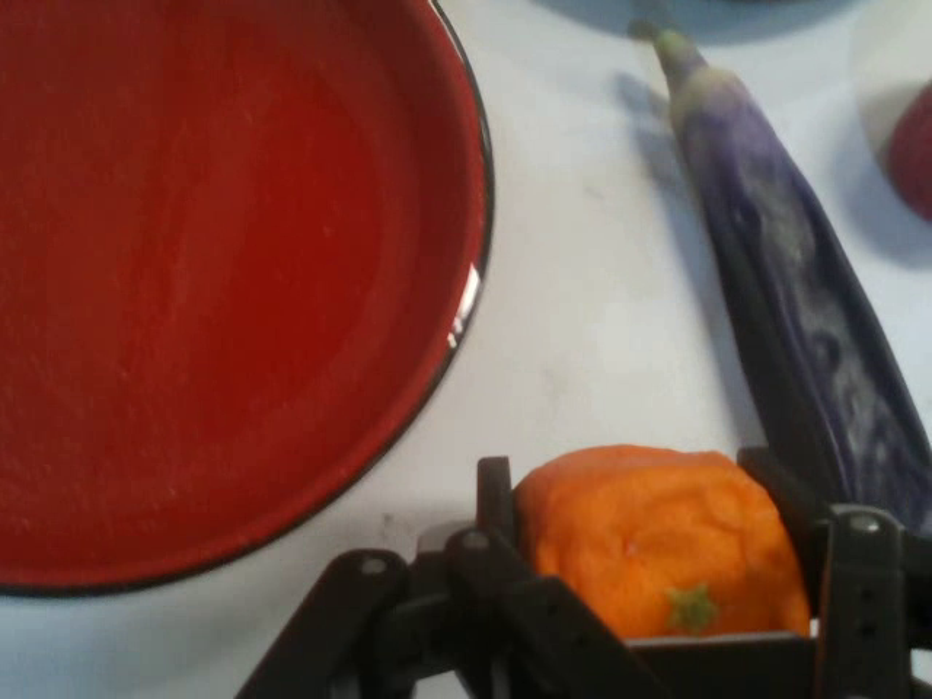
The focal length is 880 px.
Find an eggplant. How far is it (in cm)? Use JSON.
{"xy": [839, 418], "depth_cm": 27.5}
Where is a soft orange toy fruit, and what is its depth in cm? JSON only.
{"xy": [667, 539], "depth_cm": 14.5}
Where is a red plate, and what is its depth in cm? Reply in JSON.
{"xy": [243, 192], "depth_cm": 30.1}
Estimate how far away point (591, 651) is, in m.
0.10
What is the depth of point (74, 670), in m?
0.28
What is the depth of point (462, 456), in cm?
29.6
